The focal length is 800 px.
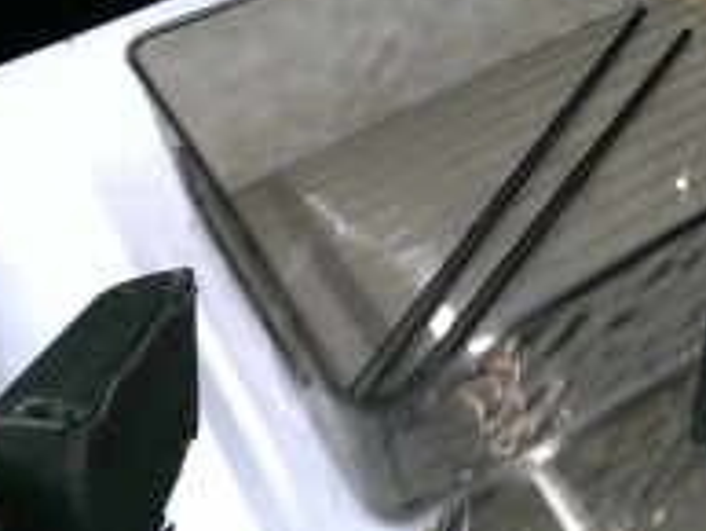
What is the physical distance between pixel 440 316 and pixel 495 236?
3.9 cm

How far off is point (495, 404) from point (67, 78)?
279 mm

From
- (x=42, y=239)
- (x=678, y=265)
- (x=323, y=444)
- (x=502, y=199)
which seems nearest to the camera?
(x=678, y=265)

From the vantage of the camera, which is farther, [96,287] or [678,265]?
[96,287]

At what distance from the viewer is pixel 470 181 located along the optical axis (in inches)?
11.95

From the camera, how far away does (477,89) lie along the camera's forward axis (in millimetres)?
334

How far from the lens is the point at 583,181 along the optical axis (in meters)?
0.297

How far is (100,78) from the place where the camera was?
0.374 metres

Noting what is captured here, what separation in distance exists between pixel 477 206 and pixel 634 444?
0.128m

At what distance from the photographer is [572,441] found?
15.7cm

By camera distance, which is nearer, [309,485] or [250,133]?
[309,485]

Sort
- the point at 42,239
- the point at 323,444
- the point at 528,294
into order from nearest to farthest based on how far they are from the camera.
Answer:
the point at 323,444 → the point at 528,294 → the point at 42,239

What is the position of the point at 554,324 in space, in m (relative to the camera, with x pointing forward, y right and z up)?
(0.177, 0.045, -0.013)

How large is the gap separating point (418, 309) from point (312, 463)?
64mm

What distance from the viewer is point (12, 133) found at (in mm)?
357

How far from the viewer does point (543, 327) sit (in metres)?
0.175

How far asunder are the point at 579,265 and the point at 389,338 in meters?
0.071

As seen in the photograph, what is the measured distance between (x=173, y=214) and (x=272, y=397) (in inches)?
3.72

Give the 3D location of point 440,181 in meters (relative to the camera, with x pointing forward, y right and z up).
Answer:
(0.306, 0.034, 0.032)

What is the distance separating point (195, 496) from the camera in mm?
240

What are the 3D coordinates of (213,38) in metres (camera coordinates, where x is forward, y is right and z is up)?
(0.269, -0.047, 0.077)

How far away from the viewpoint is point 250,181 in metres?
0.317

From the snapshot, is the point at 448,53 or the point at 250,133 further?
the point at 448,53
